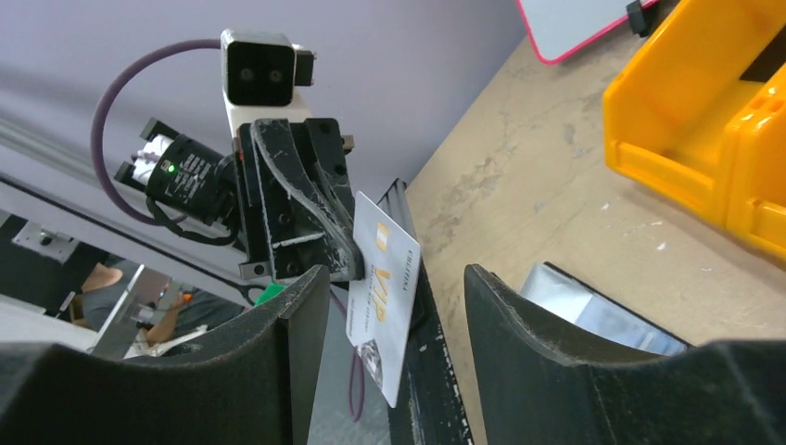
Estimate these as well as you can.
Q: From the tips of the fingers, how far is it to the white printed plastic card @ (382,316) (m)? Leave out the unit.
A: 0.034
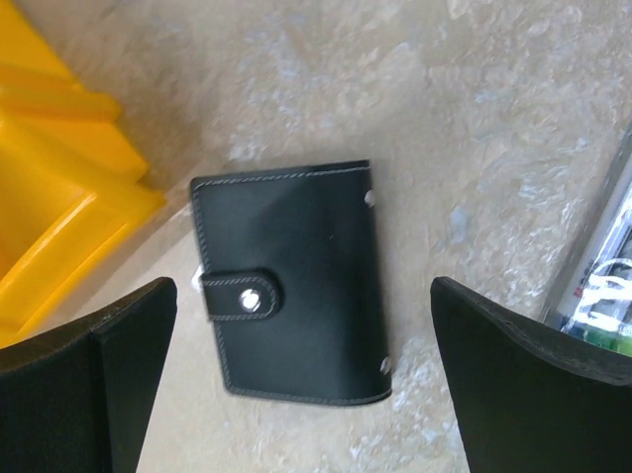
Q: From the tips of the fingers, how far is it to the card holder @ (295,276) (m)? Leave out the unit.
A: 0.029
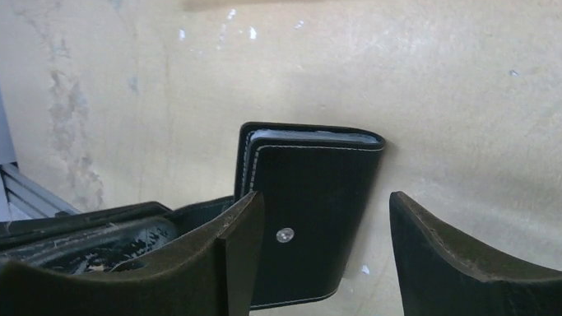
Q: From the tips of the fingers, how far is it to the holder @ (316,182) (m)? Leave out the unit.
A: 0.033
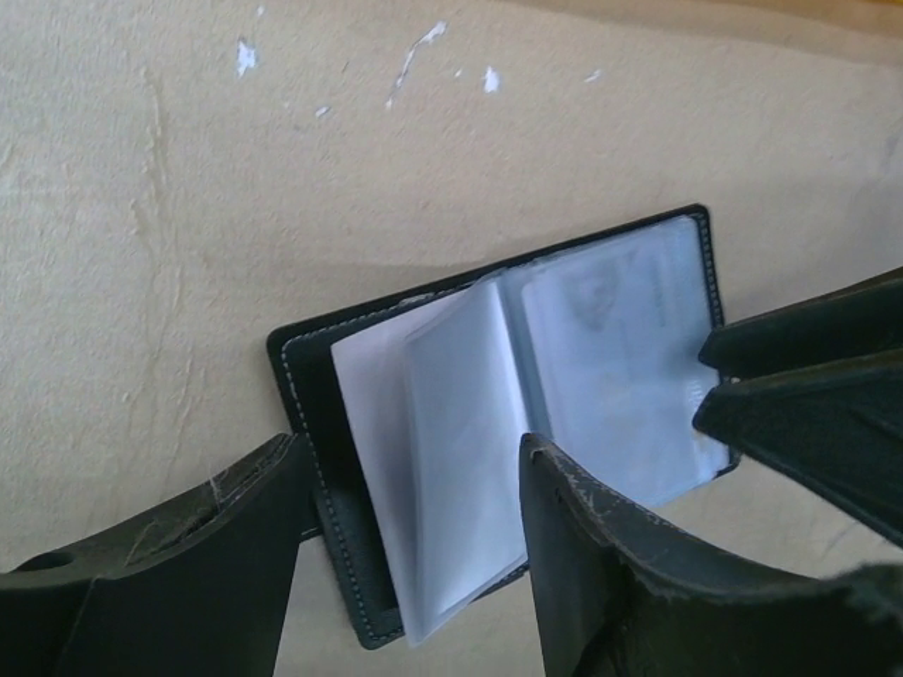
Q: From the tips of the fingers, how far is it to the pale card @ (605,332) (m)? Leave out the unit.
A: 0.082
